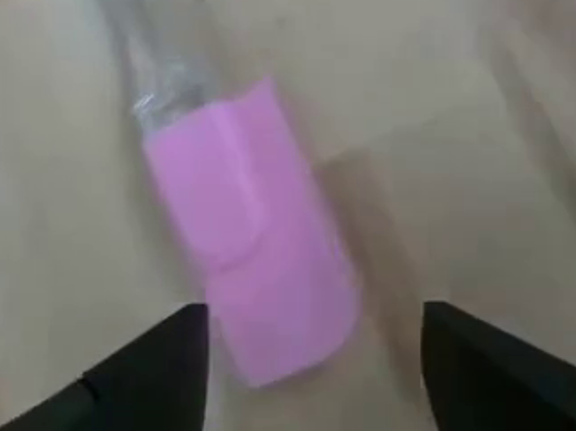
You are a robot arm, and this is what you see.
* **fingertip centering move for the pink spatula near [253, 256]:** 15 mm to the left and 7 mm up
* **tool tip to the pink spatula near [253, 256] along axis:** 20 mm
